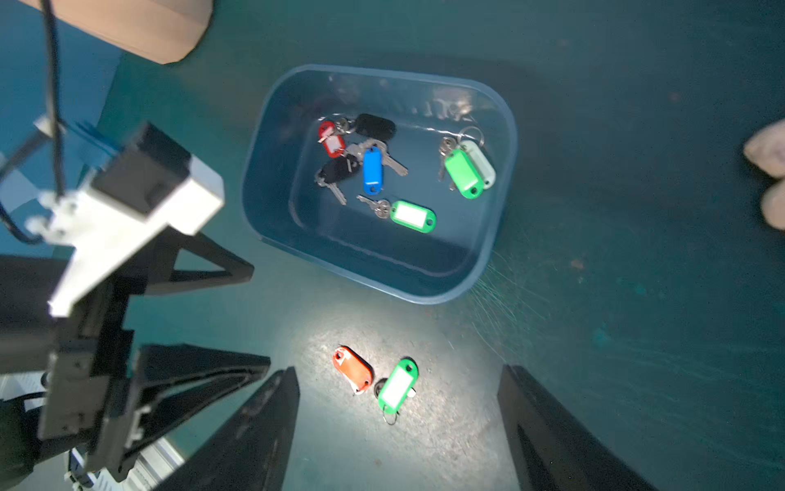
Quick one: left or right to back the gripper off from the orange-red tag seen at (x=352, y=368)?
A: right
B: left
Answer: A
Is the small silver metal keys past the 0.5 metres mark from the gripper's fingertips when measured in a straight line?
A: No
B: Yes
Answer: A
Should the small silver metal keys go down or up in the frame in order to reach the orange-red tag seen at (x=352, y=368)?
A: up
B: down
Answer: B
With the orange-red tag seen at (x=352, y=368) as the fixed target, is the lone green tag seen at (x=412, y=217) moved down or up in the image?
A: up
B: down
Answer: B
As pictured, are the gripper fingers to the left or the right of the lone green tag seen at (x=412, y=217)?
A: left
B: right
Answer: A
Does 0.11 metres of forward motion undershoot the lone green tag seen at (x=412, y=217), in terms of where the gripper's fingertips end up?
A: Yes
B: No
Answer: A
